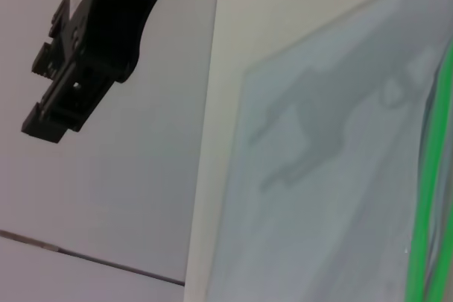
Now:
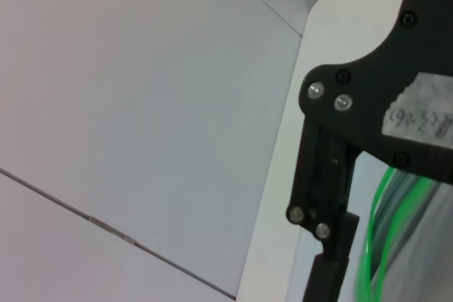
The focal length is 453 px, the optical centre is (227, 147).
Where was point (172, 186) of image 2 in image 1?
[94, 178]
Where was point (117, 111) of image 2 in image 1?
[11, 103]
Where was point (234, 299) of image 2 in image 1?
[182, 285]
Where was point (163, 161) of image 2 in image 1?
[78, 151]
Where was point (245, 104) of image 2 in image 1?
[164, 73]
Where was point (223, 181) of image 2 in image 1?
[153, 161]
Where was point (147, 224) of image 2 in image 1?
[71, 224]
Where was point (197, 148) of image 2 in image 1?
[116, 130]
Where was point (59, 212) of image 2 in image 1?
out of view
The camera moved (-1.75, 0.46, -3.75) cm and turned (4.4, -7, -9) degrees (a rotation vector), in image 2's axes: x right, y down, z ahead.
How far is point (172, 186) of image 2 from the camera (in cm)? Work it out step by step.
In image 1: (94, 178)
Lens distortion: small
Corrected for the turn = (94, 178) rotated by (-4.4, 7, 9) degrees = (146, 195)
Parallax in x = 146 - 172 = -26 px
Pixels from centre = 146 - 227 = -81 px
Depth = (focal length * move right - pixels from centre * move ahead) / parallax = (453 * (-1.75) - (-81) * (-3.75)) / (-26) = (-792.75 - 303.75) / (-26) = -1096.5 / (-26) = 42.2 cm
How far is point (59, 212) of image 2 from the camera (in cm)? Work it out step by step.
In image 1: out of view, so can't triangulate
Depth by eye ≈ 36.4 cm
